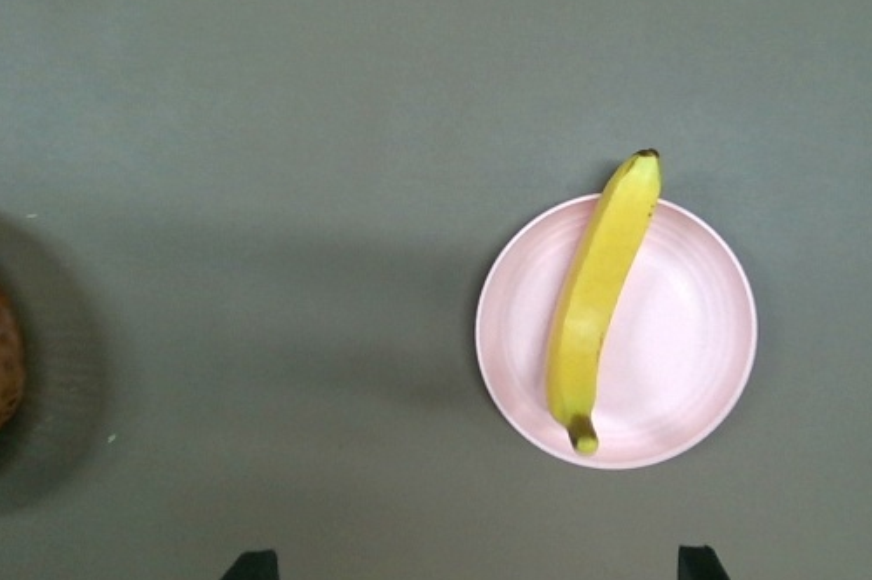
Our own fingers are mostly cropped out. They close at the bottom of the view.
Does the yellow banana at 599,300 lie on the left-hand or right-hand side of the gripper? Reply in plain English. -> Horizontally, the yellow banana at 599,300 is offset from the gripper to the right.
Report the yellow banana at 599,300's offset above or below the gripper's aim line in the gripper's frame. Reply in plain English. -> In the end effector's frame, the vertical correction needed to align with the yellow banana at 599,300 is 3.6 centimeters up.
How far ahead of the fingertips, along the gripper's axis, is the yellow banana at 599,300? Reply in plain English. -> In the pointing direction, the distance still to close between the jaws and the yellow banana at 599,300 is 28.6 centimeters.
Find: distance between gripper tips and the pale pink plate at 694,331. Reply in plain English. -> The separation between the fingertips and the pale pink plate at 694,331 measures 35.2 centimeters.
